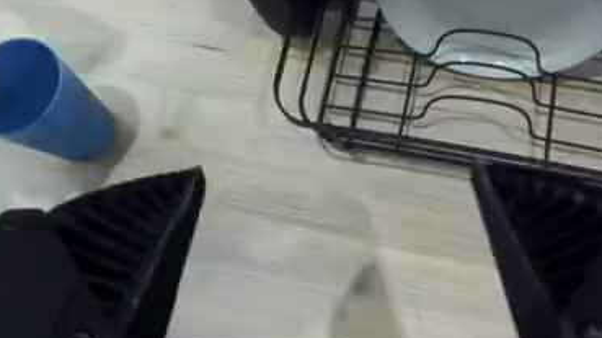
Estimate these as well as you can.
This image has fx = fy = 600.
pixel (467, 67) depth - 18.4 inches
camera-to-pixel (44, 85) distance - 19.1 inches
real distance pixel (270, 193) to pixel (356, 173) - 2.8 inches
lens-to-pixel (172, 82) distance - 20.5 inches
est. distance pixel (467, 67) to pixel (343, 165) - 5.0 inches
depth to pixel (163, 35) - 21.1 inches
